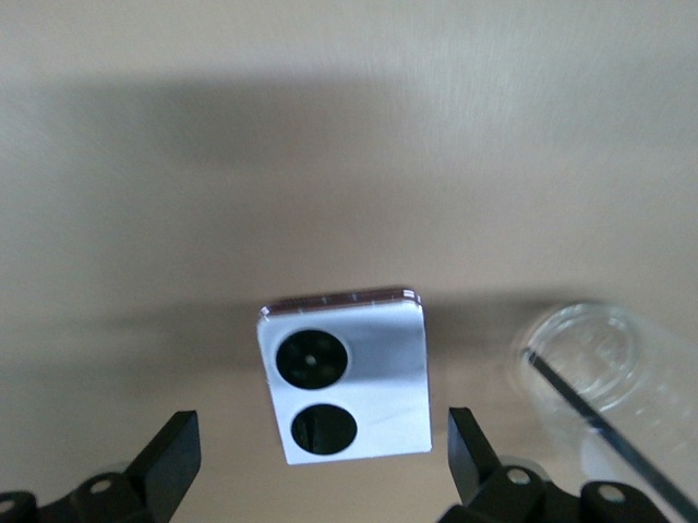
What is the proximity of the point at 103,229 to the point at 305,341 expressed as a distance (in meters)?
0.100

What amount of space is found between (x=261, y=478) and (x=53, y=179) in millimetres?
179

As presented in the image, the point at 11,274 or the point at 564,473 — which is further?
the point at 564,473

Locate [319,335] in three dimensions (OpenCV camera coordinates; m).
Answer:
(-0.014, 0.032, 0.187)

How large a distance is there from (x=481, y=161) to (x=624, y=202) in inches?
2.55

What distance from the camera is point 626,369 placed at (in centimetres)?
20.6

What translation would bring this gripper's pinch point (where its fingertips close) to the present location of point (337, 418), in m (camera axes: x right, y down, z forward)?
(0.004, 0.015, 0.039)

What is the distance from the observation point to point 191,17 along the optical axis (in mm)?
153

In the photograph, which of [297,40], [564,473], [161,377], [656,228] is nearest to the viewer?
[297,40]

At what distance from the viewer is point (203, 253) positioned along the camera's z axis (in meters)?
0.185

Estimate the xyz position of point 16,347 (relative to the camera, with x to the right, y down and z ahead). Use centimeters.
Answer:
(-16.0, 4.0, 20.0)

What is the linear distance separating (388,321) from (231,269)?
7.3 centimetres

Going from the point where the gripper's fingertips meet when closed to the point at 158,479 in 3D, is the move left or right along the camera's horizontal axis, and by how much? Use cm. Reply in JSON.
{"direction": "left", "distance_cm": 4.4}

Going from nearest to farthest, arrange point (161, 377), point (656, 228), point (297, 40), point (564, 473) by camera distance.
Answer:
point (297, 40)
point (656, 228)
point (161, 377)
point (564, 473)

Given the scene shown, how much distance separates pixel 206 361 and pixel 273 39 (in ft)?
0.476

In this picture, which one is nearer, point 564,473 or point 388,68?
point 388,68

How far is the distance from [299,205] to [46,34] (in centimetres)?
11.1

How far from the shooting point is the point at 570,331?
19.8 cm

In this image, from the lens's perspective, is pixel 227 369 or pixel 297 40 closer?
pixel 297 40

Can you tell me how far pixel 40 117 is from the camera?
0.539ft

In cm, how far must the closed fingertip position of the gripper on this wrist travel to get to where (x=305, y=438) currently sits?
5.1

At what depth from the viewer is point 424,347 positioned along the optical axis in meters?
0.189

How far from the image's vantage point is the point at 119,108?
0.163m

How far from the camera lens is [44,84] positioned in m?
0.160

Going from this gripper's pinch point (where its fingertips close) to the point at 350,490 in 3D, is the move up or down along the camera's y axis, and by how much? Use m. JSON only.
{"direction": "down", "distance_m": 0.067}

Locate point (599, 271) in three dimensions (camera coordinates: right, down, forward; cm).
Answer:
(11.1, 0.4, 18.8)

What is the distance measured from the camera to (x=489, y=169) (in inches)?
6.78
